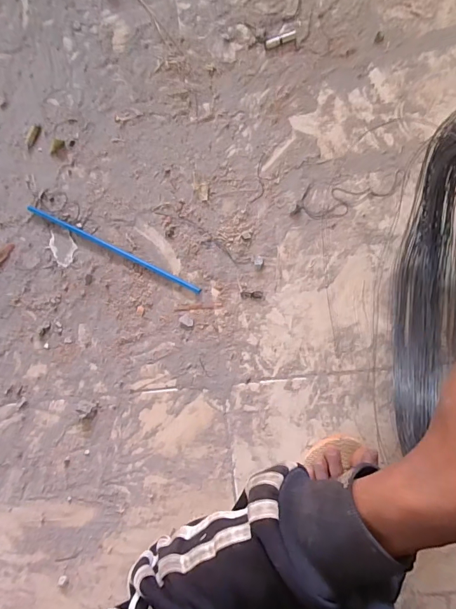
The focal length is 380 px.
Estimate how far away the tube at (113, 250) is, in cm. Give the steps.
Opposite edges: (27, 207), (201, 291)
Actual size ≈ 25.2 cm
Size in the image = √((201 - 27)² + (291 - 207)²) = 193 px
Depth = focal length · actual size / size in the image = 380 · 25.2 / 193 = 49.6 cm
